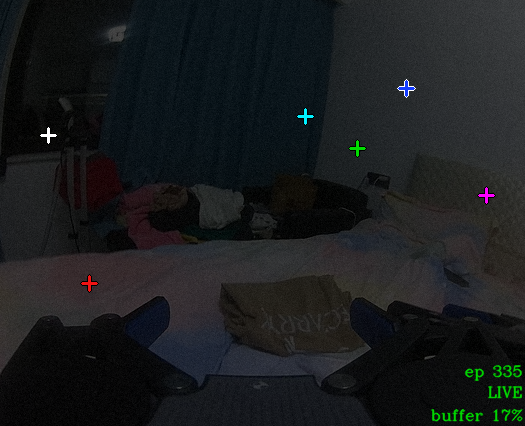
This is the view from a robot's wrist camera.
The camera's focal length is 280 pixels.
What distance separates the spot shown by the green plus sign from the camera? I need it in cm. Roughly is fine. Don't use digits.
One hundred ninety-two centimetres
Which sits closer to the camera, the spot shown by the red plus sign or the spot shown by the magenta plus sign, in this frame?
The spot shown by the red plus sign
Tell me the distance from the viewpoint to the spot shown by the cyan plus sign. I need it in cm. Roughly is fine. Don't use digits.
Two hundred nine centimetres
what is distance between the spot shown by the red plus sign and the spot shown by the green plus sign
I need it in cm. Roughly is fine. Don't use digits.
One hundred eighty-seven centimetres
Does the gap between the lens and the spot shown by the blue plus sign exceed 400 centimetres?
No
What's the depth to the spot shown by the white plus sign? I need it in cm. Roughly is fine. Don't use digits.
One hundred forty-one centimetres
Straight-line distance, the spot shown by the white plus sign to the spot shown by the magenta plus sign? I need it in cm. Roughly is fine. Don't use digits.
Two hundred fifty-nine centimetres
